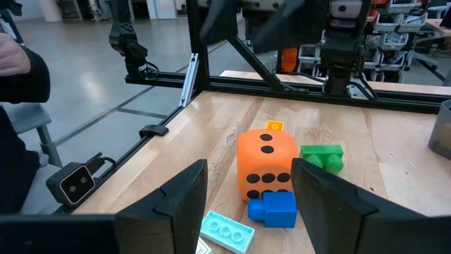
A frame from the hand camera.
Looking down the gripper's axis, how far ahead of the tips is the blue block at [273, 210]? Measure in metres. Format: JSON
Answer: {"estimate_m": 0.126}
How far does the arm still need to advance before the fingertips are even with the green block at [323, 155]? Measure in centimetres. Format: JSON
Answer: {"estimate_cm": 22.3}
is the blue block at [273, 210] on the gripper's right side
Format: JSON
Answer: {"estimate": true}
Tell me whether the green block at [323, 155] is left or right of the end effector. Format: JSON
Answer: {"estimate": "right"}
